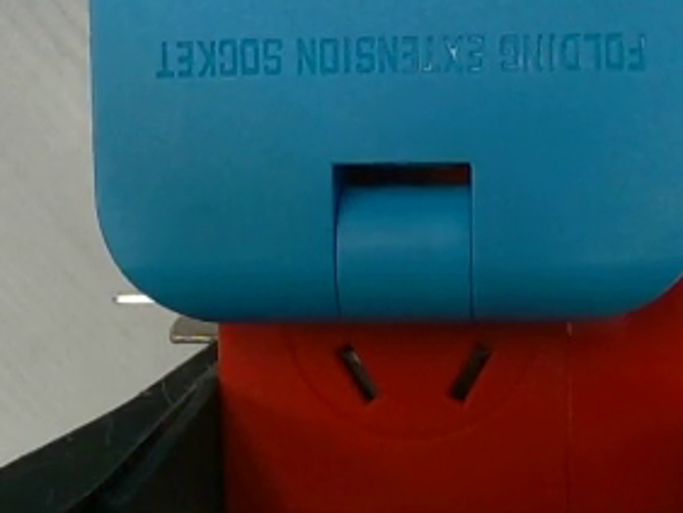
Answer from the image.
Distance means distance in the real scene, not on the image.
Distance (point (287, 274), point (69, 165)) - 12.6cm
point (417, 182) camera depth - 10.2cm
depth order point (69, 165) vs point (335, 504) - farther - point (69, 165)
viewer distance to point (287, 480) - 12.3cm
